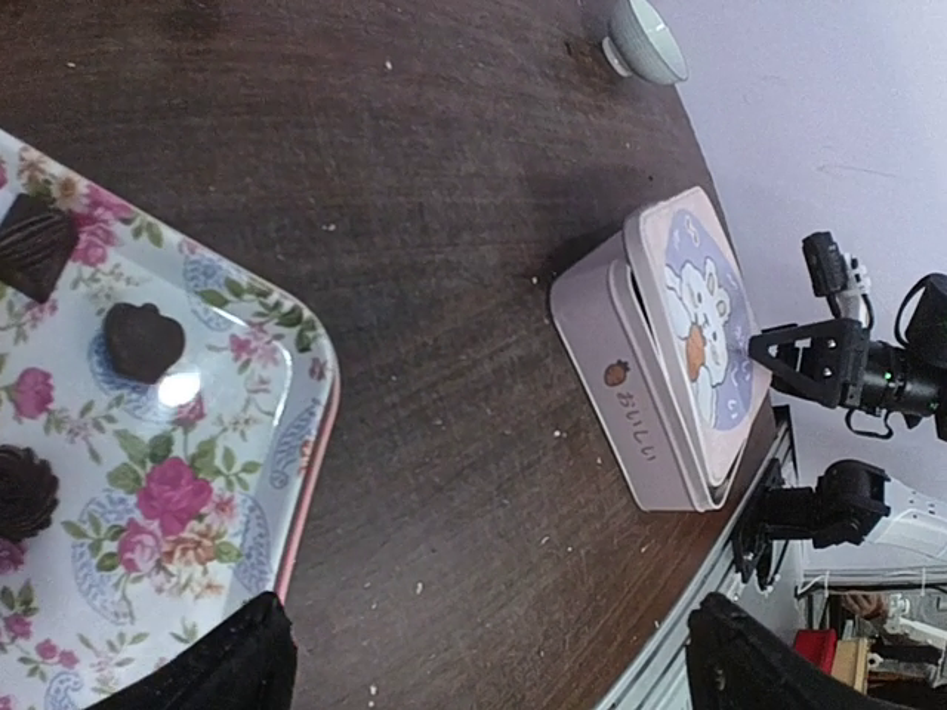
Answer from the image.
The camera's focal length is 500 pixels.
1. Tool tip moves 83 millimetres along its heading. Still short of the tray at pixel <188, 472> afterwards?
no
